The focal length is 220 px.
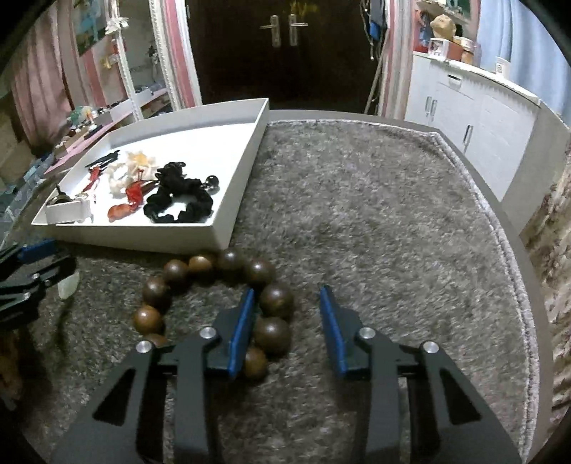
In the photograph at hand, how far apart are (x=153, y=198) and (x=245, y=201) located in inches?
3.44

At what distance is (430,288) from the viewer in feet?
0.395

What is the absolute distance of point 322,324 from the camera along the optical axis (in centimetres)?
11.3

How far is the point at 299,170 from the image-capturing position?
0.205 metres

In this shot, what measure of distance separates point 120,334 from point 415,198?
0.262 metres

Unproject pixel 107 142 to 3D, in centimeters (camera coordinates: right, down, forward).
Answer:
(-35.3, -18.1, 30.0)

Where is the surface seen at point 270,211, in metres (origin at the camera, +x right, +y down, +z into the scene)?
(-0.012, -0.018, 0.171)

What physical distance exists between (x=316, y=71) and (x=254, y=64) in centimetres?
47.1

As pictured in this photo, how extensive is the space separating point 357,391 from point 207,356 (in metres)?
0.078

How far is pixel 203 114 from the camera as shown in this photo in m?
0.285

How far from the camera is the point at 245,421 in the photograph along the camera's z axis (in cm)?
8.0

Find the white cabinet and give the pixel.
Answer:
(482, 118)

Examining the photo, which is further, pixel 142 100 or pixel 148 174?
pixel 142 100

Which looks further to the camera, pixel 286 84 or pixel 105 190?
pixel 286 84

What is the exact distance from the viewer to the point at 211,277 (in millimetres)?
132

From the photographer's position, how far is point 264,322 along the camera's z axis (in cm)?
10.5

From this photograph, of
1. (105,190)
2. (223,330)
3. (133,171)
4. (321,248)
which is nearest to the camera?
(223,330)

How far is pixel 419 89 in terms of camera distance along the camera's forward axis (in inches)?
35.72
